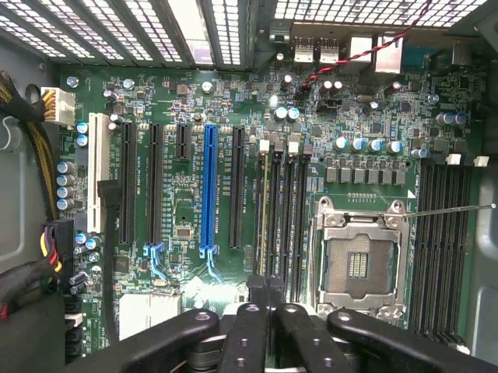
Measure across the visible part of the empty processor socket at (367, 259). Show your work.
Actual span ≈ 6.8 cm
Edges: (321, 257), (407, 262)
Span in the image = √((407 - 321)² + (262 - 257)²) = 86 px
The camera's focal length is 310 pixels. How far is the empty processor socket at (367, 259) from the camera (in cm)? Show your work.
Distance from the camera = focal length × actual span / span in the image = 310 × 6.8 / 86 = 24.5 cm
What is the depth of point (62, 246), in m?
0.22
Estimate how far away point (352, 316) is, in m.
0.10
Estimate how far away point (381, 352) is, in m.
0.09
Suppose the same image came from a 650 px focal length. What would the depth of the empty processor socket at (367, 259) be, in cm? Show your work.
Distance from the camera = focal length × actual span / span in the image = 650 × 6.8 / 86 = 51.4 cm
